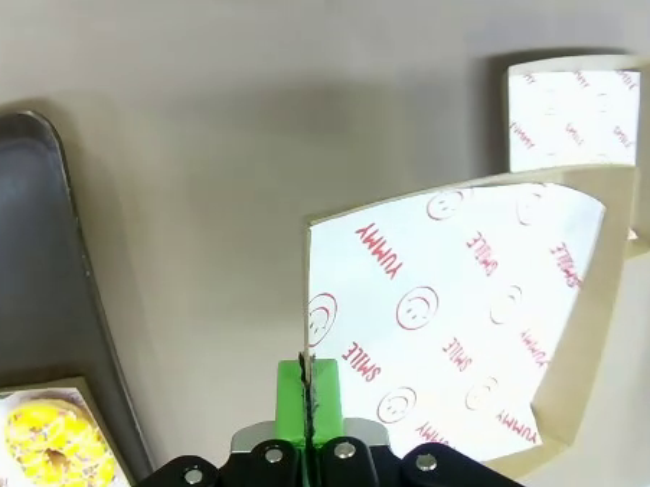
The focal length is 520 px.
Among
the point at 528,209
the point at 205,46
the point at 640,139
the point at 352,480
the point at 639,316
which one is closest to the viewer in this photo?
the point at 352,480

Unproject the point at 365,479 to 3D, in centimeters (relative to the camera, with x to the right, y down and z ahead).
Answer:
(0.8, 4.5, 9.3)

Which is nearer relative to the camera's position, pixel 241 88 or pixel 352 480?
pixel 352 480

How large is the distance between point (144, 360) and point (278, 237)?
13.6 cm

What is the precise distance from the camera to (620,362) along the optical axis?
0.412 m

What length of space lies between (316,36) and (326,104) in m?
0.042

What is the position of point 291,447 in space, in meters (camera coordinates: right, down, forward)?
(-0.007, 0.043, 0.104)

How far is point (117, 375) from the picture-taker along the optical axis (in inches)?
14.02

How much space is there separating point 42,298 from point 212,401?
5.77 inches

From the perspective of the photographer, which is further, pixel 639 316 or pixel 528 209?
pixel 639 316

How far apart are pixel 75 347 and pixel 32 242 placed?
84 millimetres

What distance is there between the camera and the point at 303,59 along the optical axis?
30.2 cm

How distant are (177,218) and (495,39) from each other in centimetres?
23.6

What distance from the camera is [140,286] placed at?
0.339 metres

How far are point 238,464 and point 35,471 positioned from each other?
348mm

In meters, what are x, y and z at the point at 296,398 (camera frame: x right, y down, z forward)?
(-0.007, 0.038, 0.126)

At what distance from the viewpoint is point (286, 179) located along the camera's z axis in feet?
1.068

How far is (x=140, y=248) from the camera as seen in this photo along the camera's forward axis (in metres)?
0.330

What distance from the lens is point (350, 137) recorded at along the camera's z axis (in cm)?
32.1

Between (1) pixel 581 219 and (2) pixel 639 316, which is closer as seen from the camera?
(1) pixel 581 219

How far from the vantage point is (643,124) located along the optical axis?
334 mm

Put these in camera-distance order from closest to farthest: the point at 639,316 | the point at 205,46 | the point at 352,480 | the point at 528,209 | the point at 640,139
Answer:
the point at 352,480
the point at 528,209
the point at 205,46
the point at 640,139
the point at 639,316

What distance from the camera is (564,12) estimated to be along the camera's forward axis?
12.04 inches
